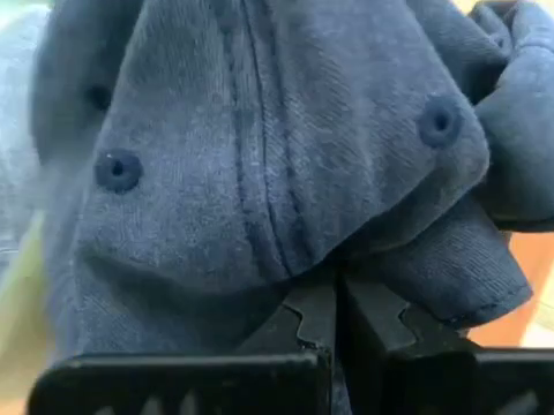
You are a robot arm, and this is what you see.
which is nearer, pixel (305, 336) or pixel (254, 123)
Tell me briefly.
Pixel (305, 336) sits closer.
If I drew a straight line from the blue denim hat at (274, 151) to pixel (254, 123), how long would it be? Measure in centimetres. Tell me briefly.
roughly 0.8 centimetres
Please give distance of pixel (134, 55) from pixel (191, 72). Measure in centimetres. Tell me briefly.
1.6 centimetres
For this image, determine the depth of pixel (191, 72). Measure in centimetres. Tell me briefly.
Roughly 9.4 centimetres from the viewpoint.
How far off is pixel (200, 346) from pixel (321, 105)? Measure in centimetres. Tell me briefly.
7.3 centimetres
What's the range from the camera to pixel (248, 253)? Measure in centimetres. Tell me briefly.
Roughly 9.1 centimetres from the viewpoint.
